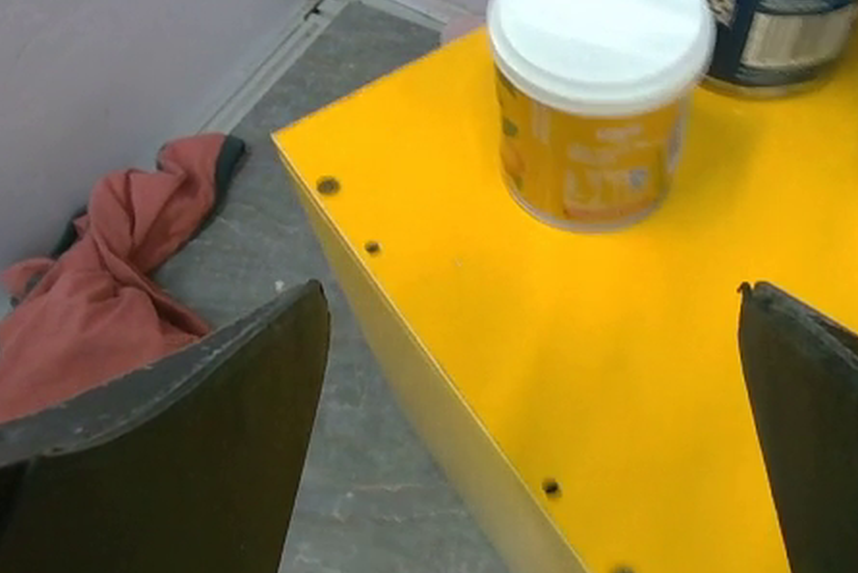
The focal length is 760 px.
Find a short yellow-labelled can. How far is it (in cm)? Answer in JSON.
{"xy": [602, 31], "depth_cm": 21.5}
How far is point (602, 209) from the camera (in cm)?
25.1
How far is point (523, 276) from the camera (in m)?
0.26
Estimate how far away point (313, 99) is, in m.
0.76
